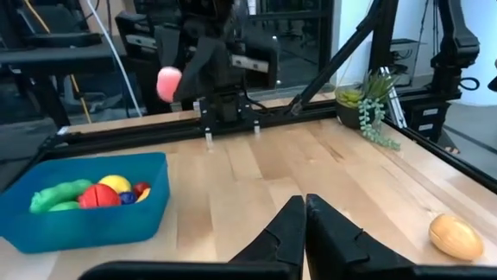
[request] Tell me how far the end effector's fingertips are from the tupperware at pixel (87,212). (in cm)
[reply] 31.2 cm
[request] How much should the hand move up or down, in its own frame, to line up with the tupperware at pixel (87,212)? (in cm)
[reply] down by 11.1 cm
